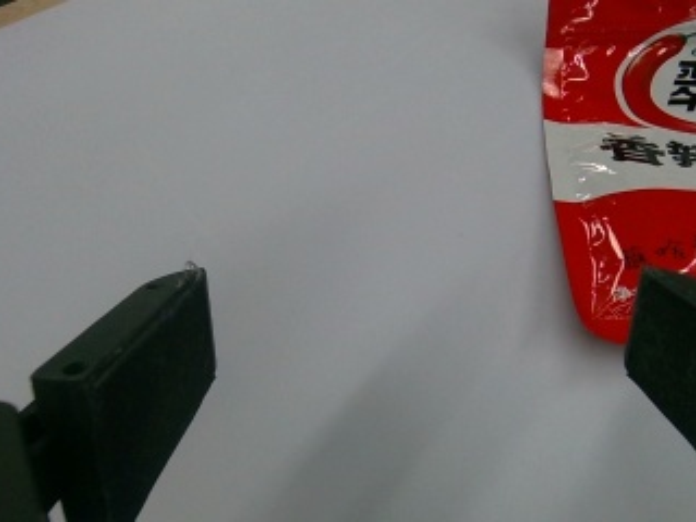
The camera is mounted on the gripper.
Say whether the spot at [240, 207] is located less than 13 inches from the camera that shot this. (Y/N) Y
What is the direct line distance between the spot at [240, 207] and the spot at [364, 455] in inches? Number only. 4.7
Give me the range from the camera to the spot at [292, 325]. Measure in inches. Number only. 6.8
